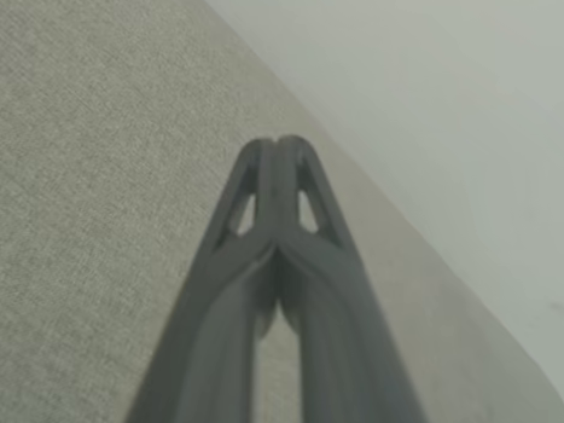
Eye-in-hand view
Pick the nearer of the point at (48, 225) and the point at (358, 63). The point at (48, 225), it seems.
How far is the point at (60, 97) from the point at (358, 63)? About 45.3 centimetres apart.
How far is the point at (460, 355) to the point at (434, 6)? About 35.2 centimetres.
